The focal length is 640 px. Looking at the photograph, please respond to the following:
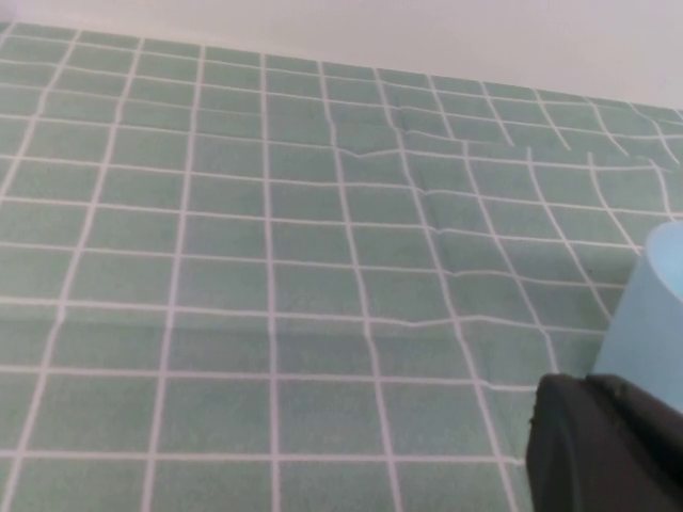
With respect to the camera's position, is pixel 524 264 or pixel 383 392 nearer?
pixel 383 392

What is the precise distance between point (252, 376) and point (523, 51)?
17.84 inches

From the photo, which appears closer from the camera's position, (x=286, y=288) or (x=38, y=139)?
(x=286, y=288)

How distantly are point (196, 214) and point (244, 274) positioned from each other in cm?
6.1

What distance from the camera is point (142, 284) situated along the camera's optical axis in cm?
34.4

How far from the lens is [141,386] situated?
0.296 metres

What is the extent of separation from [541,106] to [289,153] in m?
0.270

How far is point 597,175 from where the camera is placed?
0.511 m

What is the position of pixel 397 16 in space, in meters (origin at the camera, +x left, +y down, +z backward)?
(-0.056, -0.223, -0.585)

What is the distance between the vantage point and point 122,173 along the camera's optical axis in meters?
0.416

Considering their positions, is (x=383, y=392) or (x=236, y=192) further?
(x=236, y=192)

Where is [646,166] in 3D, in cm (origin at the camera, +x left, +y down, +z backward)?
(-25.5, -8.0, -53.5)

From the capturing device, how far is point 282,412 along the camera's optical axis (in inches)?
11.63

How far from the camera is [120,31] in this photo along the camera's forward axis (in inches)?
22.64

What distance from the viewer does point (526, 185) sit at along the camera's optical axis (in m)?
0.483

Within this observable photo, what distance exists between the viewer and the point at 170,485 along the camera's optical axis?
0.862 feet

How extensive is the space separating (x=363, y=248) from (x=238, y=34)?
29.5 cm
